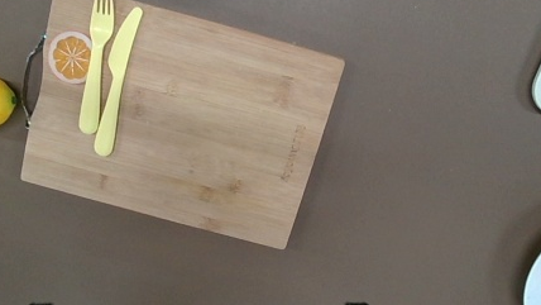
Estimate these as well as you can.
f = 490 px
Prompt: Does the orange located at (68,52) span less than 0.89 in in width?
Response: no

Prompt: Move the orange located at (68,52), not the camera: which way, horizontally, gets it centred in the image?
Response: right

